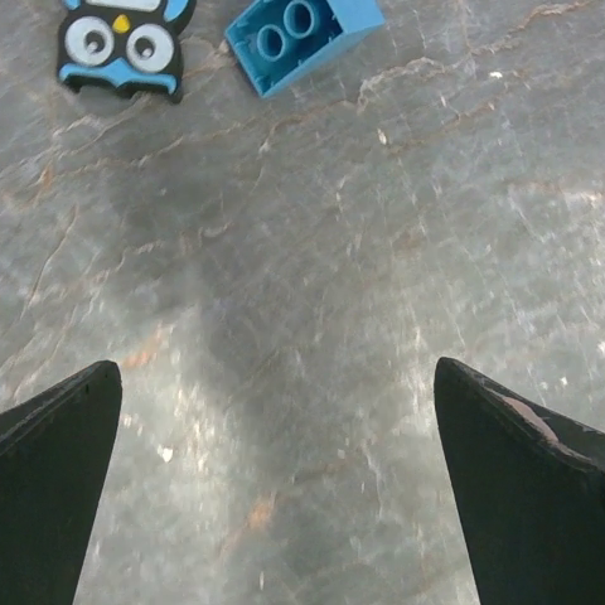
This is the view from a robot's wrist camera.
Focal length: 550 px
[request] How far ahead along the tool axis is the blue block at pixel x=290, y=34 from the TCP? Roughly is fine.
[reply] It's 0.14 m.
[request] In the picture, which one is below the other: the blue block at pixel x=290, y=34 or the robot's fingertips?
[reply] The robot's fingertips appear below the blue block at pixel x=290, y=34 in the picture.
